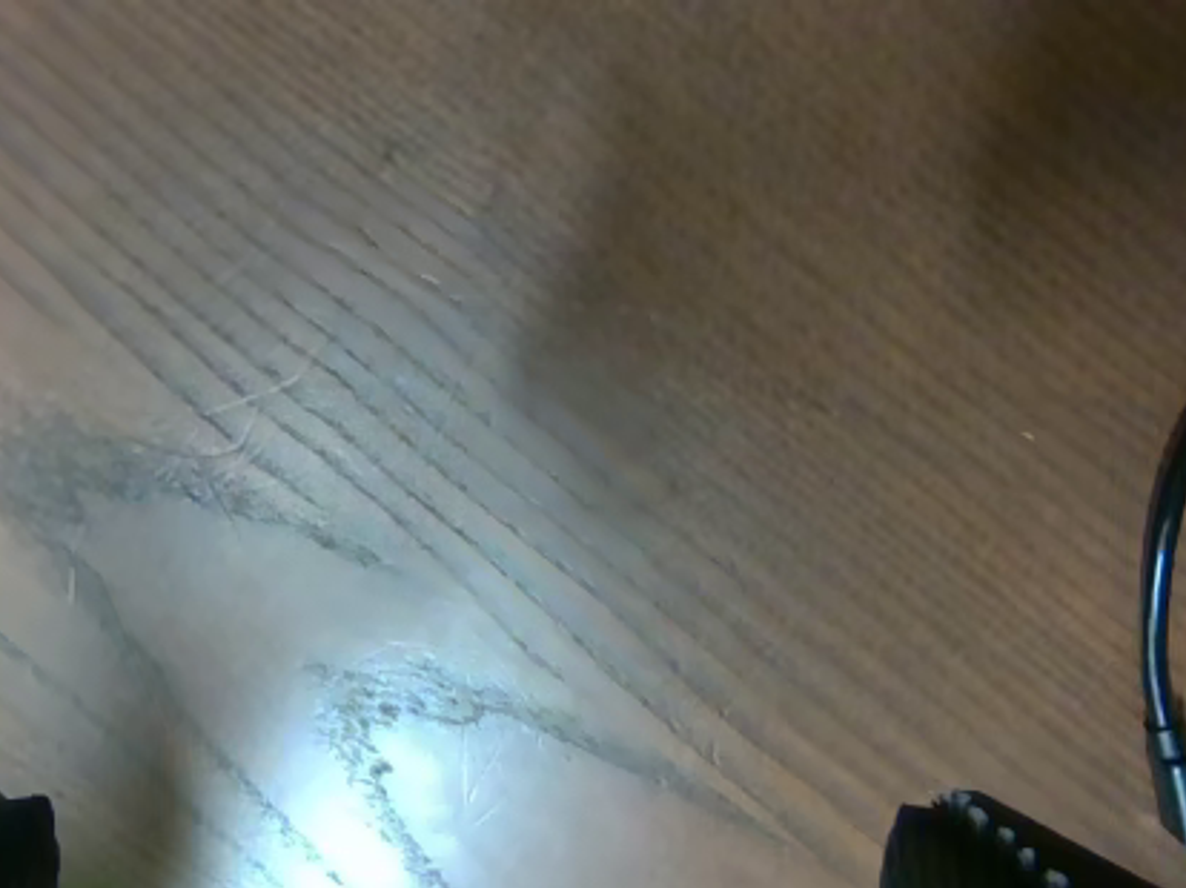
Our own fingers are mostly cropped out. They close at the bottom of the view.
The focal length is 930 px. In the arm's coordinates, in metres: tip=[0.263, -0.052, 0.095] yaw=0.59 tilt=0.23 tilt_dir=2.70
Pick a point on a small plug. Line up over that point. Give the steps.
Small plug: at (1175, 769)
Spot straight below the gripper: (527, 546)
Offset right in the image ≈ 0.136 m
Offset up in the image ≈ -0.040 m
Image right, in the arm's axes = (cos(yaw), sin(yaw)) = (cos(0.59), sin(0.59)) = (0.831, 0.556)
Image up, in the arm's axes = (-sin(yaw), cos(yaw)) = (-0.556, 0.831)
Move = offset right × image right + offset up × image up = 0.136 × (0.831, 0.556) + (-0.040) × (-0.556, 0.831) = (0.135, 0.042) m
Goal = tip + move = (0.263, -0.052) + (0.135, 0.042) = (0.398, -0.010) m
Distance to move = √(0.135² + 0.042²) = 0.141 m
Lined up before the move (within 0.02 m)? 0.141 ≥ 0.02, so no
